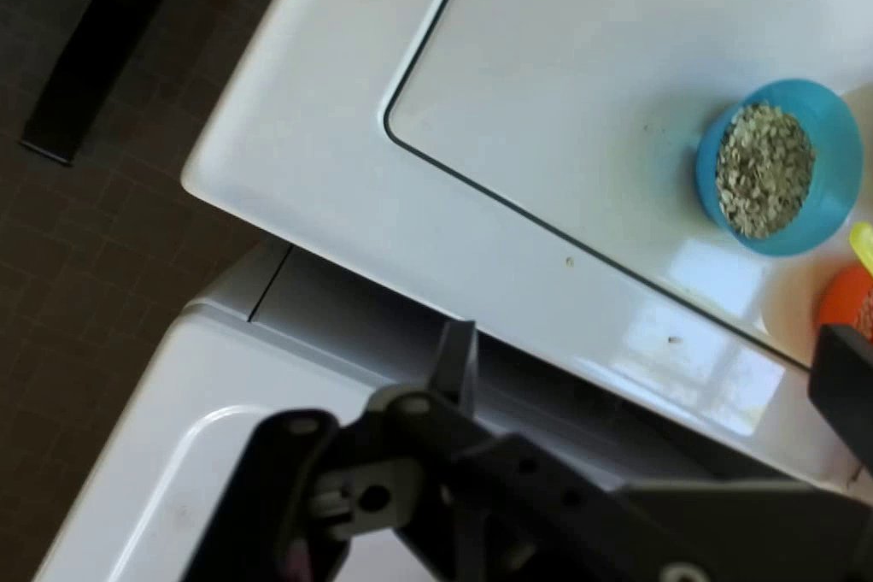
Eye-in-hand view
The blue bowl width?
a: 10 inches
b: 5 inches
b
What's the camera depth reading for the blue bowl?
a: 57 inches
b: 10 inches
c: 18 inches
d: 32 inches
c
